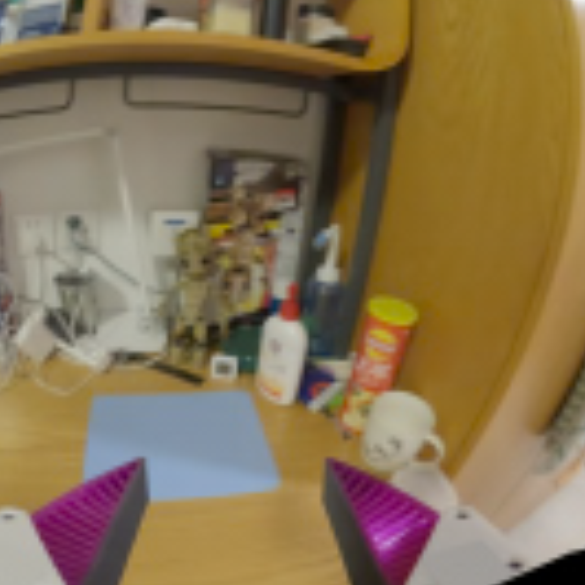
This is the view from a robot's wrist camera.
Along the viewing direction, how far away is pixel 85,455? Answer in inches.
Answer:
17.5
How much extra depth does pixel 310,305 have over pixel 442,472? Answer in inches.
Answer:
9.7
is the white bottle at pixel 283,354 behind pixel 59,24 depth-wise
Write 1 for yes and 0 for no.
Answer:
1
What is the distance between the camera and the orange-lidded can at pixel 384,345? Answer in inches.
Answer:
20.3
What's the depth to pixel 147,415? Answer in inches.
Answer:
21.5
If I'm looking through this camera, how far away is pixel 530,428? Answer in inches.
Answer:
21.1
I need to know if pixel 222,472 is closer than 31 in to the camera. Write 1 for yes and 0 for no.
Answer:
1
Measure the orange-lidded can at pixel 384,345 to pixel 147,415, straight line. Answer in inches.
Answer:
14.6
